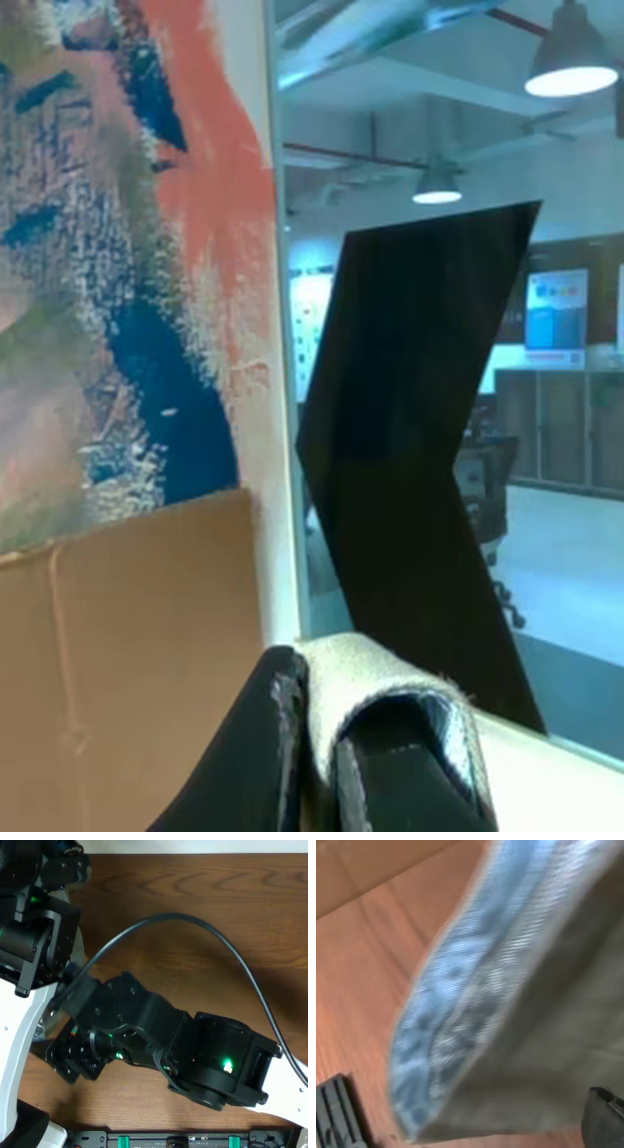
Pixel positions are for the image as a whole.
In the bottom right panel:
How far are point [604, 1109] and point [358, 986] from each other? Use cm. Roughly 59.0 cm
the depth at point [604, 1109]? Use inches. Roughly 3.5 in
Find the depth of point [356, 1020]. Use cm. Roughly 60.2 cm
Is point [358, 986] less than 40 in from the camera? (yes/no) Yes
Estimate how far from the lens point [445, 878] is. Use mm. Roughly 732 mm
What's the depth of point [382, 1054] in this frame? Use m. Roughly 0.561 m
